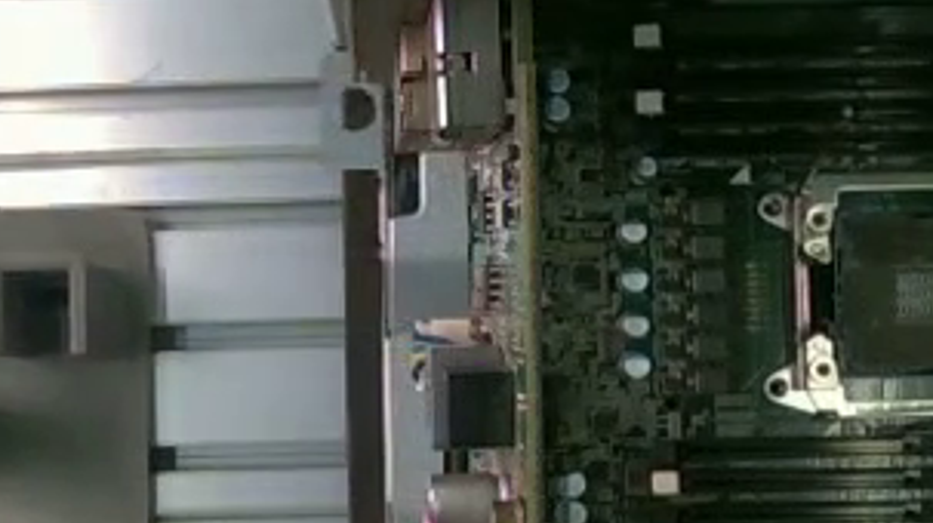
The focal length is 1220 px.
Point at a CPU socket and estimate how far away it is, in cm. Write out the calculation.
Position in the image: (925, 275)
Edge pixels: (912, 176), (912, 413)
Apparent span = 413 - 176 = 237 px
Actual span ~ 7.3 cm
Depth = focal length * actual span / apparent span = 1220 * 7.3 / 237 = 37.6 cm
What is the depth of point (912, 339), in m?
0.373
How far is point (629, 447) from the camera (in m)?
0.376
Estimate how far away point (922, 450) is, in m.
0.372
